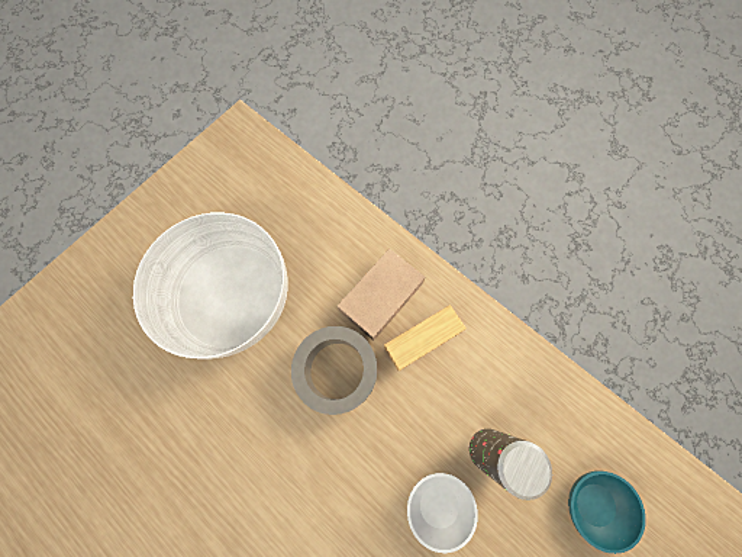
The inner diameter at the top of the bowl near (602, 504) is 8 cm.
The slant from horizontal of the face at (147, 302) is 82 deg.
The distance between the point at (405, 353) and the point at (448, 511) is 20 cm.
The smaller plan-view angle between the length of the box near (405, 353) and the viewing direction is 63 deg.
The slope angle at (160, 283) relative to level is 73 deg.
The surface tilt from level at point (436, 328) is 0 deg.
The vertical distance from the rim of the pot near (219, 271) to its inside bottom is 7 cm.
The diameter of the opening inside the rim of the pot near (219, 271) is 19 cm.
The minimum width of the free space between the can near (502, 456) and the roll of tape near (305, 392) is 14 cm.
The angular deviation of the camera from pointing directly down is 16 deg.
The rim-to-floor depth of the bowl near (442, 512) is 2 cm.
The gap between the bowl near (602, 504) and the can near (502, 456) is 7 cm.
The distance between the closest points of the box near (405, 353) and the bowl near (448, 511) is 13 cm.
